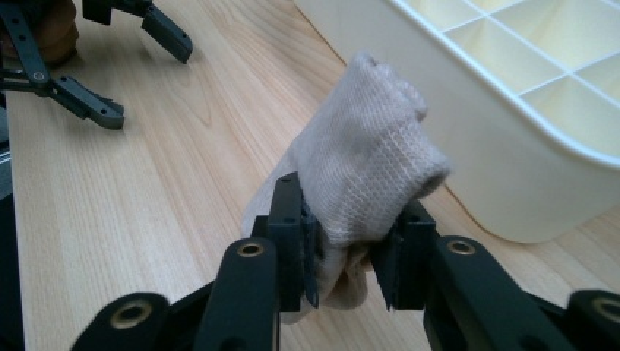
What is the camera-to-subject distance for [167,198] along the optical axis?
186 millimetres

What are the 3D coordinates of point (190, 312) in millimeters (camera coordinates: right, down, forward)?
(-23, 27, 62)

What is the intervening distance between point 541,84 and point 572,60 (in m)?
0.090

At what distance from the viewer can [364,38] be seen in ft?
0.627

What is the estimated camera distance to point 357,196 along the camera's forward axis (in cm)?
7.8

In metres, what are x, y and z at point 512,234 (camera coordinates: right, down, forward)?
(0.095, 0.028, 0.147)

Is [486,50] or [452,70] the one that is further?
[486,50]

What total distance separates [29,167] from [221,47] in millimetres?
161

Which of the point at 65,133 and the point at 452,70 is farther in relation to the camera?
the point at 65,133

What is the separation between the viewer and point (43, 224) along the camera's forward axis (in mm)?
183

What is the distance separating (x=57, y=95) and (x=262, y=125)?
12.6cm

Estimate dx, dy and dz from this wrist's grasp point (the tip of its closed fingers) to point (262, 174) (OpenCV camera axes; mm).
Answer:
(-37, -7, 79)

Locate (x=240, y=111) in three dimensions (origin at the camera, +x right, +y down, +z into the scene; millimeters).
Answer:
(-48, -44, 221)

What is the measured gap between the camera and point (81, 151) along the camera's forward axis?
212mm

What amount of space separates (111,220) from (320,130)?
5.99 inches

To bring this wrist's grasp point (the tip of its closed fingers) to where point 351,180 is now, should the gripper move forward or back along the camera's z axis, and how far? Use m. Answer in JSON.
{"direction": "back", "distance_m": 0.034}

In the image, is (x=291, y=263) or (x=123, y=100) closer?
(x=291, y=263)

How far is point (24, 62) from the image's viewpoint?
184 mm

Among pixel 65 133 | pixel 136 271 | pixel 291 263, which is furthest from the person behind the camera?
pixel 65 133

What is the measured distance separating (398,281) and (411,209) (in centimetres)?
1.8

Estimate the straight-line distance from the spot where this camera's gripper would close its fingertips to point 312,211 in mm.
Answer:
28

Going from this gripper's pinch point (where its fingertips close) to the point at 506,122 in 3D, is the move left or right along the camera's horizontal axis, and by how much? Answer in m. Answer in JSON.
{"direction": "right", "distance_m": 0.062}

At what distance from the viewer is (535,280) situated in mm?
147

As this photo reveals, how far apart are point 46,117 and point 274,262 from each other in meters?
0.260

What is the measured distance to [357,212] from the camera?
7.9 centimetres

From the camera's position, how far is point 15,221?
202 millimetres

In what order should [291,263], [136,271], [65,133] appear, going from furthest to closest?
[65,133] → [136,271] → [291,263]
